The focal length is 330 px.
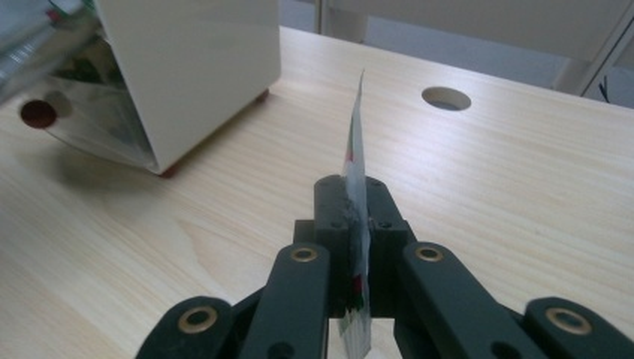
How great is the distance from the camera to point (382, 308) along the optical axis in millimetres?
80

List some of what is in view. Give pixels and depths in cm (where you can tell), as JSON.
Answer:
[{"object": "box", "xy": [193, 60], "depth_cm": 20.4}, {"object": "card", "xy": [356, 127]}]

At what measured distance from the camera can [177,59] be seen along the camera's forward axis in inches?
7.56

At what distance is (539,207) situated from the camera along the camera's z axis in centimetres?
22.6

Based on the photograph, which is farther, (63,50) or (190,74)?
(190,74)

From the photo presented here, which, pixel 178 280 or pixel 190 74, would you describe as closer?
pixel 178 280

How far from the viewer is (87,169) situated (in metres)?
0.239

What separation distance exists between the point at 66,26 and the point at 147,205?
0.112m

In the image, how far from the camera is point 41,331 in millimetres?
157

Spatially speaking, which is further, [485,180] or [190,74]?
[485,180]

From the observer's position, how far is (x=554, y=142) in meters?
0.282

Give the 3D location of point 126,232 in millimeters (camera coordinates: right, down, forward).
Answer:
(-117, 33, 199)

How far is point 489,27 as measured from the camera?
4.160 feet

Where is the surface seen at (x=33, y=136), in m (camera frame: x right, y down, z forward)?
(-0.232, -0.035, 0.265)

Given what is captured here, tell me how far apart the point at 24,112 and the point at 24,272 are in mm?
90

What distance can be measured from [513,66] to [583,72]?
0.537 meters

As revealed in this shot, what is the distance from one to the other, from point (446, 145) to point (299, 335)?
25.6 cm

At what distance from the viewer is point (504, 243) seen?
7.97 inches
